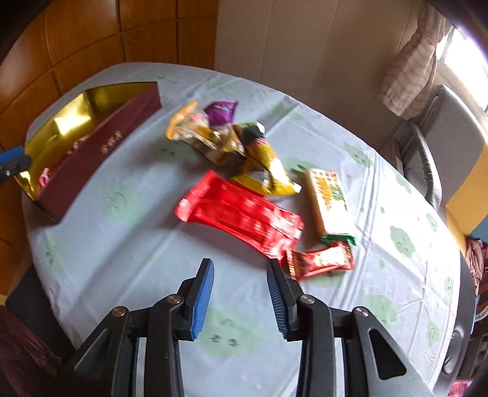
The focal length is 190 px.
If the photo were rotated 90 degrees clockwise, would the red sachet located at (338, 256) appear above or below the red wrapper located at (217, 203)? below
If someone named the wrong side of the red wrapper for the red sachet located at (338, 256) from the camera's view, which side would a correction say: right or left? right
